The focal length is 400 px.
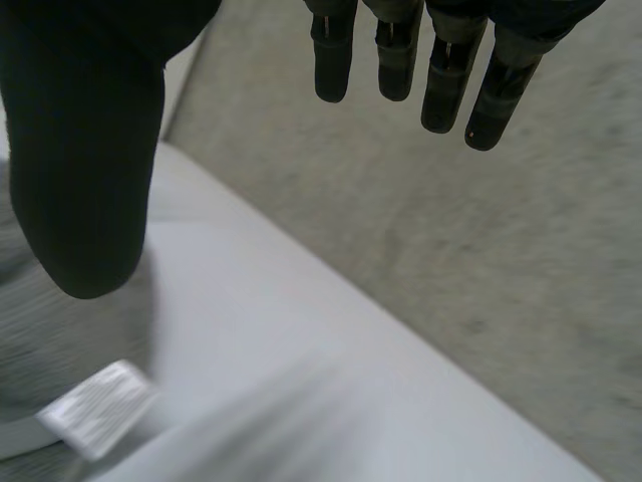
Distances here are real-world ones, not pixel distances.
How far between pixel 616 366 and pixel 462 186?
0.322m

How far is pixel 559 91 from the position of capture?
545mm

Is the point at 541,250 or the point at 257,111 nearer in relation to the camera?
the point at 541,250

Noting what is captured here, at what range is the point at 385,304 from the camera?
2.251 ft

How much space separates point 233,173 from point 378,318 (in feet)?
1.431

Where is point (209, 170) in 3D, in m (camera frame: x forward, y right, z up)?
(0.873, -0.239, 0.149)

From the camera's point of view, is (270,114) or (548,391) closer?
(548,391)

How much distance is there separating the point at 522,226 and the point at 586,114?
0.170m

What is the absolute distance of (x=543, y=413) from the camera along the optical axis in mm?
577

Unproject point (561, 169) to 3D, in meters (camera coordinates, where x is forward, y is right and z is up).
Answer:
(0.549, 0.341, 0.096)

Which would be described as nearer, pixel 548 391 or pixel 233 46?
pixel 548 391

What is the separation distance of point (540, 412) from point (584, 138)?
1.304 ft

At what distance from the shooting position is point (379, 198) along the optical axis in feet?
2.241

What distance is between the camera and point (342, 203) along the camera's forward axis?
71.8 centimetres

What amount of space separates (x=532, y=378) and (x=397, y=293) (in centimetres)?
23.3

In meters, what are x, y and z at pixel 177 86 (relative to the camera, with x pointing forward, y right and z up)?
(0.880, -0.314, 0.337)

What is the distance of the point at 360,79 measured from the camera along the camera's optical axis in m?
0.691

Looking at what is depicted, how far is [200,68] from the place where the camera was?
87.5 cm

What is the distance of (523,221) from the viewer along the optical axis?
1.890 feet

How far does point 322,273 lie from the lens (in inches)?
27.25

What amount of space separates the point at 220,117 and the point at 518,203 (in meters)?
0.612
